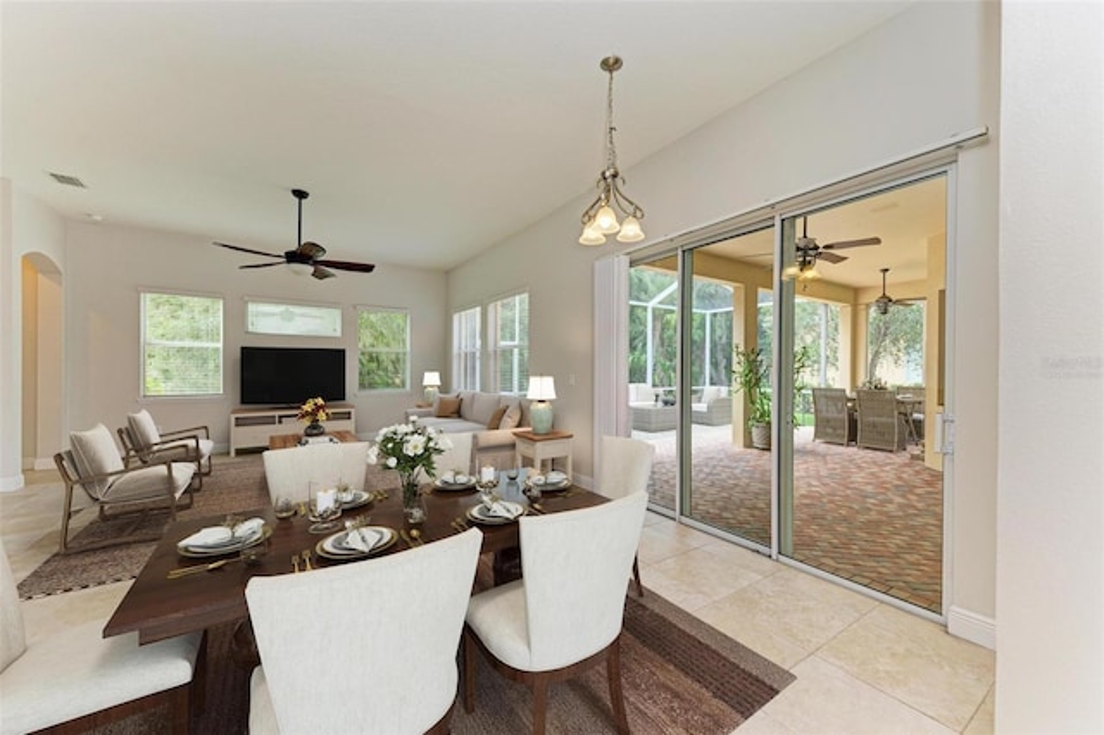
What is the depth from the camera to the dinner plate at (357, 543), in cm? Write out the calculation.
Edge pixels: (314, 551), (398, 535)
Actual span across the line of sight ≈ 30.5 cm
Span in pixels = √((398 − 314)² + (551 − 535)²) = 86 px
Focal length ≈ 430 px
Distance from the camera = focal length × actual span ÷ span in pixels = 430 × 30.5 ÷ 86 = 152.5 cm
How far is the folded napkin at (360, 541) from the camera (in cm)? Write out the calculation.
Edge pixels: (345, 537), (382, 542)
Actual span across the line of sight ≈ 13.6 cm
Span in pixels = √((382 − 345)² + (542 − 537)²) = 37 px
Distance from the camera = focal length × actual span ÷ span in pixels = 430 × 13.6 ÷ 37 = 158.1 cm
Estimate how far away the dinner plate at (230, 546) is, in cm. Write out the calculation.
Edge pixels: (178, 554), (269, 538)
Actual span across the line of sight ≈ 32.6 cm
Span in pixels = √((269 − 178)² + (554 − 538)²) = 92 px
Distance from the camera = focal length × actual span ÷ span in pixels = 430 × 32.6 ÷ 92 = 152.4 cm
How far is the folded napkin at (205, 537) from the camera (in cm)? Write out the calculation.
Edge pixels: (178, 542), (232, 535)
Actual span across the line of sight ≈ 19.7 cm
Span in pixels = √((232 − 178)² + (542 − 535)²) = 54 px
Distance from the camera = focal length × actual span ÷ span in pixels = 430 × 19.7 ÷ 54 = 156.9 cm
